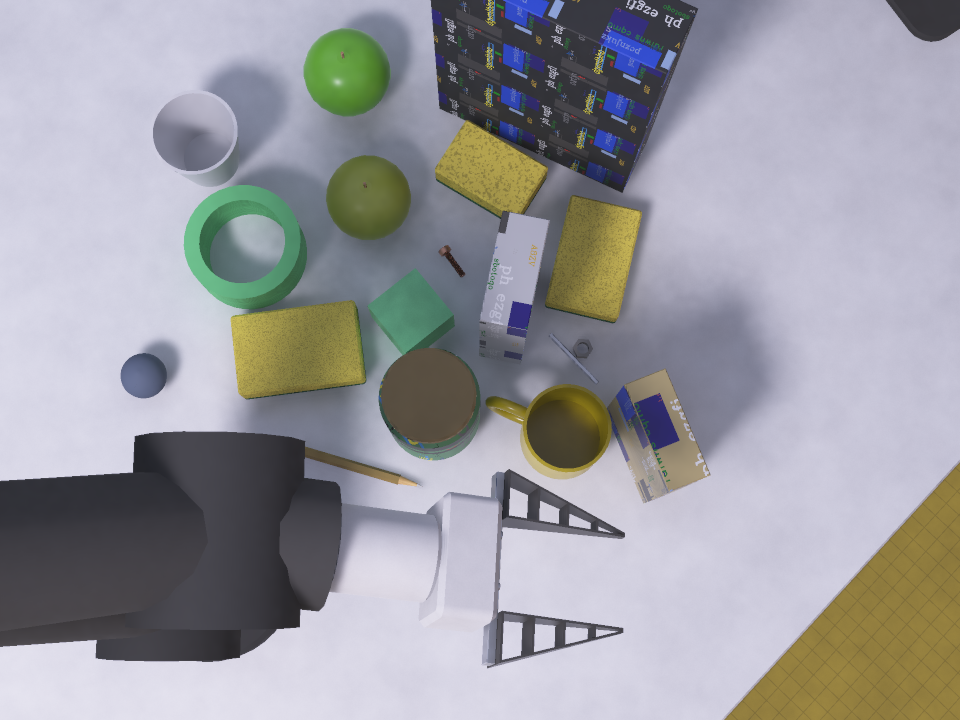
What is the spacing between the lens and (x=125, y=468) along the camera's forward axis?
120.7 centimetres

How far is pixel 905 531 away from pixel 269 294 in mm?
1120

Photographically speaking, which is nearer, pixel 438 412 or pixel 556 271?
pixel 438 412

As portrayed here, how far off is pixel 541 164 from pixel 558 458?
26.6 cm

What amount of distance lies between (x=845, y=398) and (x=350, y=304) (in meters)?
0.46

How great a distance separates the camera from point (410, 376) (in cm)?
108.4

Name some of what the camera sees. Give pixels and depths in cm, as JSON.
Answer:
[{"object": "box", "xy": [656, 437], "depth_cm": 104.6}]

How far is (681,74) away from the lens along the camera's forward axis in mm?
1268

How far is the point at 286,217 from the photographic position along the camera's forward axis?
119.5cm

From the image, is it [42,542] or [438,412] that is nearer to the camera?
[42,542]

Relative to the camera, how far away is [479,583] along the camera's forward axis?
85.0cm

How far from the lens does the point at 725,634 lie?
1.18 meters

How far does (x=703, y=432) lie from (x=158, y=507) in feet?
1.93

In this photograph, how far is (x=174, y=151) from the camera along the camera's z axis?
1227mm

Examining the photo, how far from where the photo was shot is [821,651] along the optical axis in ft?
6.22

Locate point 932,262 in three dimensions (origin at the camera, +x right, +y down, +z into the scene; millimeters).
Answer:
(417, -90, 1239)

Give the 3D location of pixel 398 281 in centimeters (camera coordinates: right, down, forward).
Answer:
(-7.1, -6.9, 118.0)

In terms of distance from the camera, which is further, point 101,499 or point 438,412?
point 438,412
